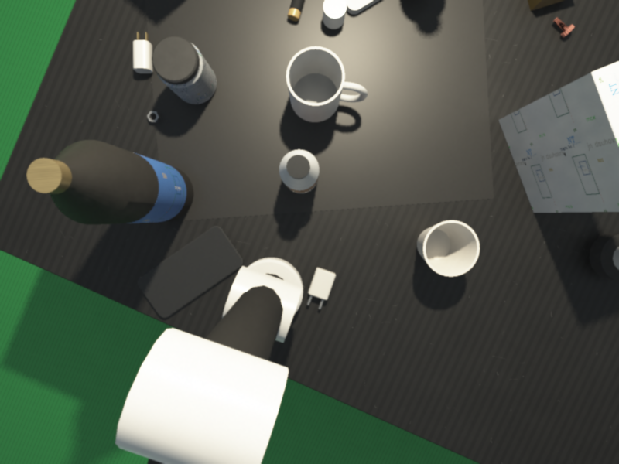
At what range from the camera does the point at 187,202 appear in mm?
660

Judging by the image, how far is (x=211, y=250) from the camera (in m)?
0.680

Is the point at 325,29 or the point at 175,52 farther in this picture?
the point at 325,29

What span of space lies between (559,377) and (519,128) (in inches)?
15.61

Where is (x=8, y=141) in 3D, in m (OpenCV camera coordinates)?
(-0.932, -0.279, 1.350)

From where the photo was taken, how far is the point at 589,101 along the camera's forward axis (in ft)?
1.543

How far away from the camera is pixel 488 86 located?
2.219 ft

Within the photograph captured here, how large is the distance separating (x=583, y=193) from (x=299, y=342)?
447mm

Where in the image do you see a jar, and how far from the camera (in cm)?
(183,69), 56.9 cm

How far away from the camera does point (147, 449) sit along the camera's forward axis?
25.1 cm

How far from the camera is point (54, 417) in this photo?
1.382 meters

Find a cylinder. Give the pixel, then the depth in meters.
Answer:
(334,13), 0.636 meters

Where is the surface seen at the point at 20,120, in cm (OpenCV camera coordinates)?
(-89.2, -34.5, 134.8)

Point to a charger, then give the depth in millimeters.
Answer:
(142, 55), 652 millimeters

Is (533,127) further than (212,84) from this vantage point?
No

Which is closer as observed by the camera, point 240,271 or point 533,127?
point 240,271

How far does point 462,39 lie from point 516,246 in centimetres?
33.1

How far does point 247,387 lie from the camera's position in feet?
0.849

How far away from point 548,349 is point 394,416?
266 millimetres

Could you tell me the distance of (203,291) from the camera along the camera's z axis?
0.683 meters

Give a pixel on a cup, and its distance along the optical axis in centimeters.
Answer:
[449, 247], 68.2 centimeters
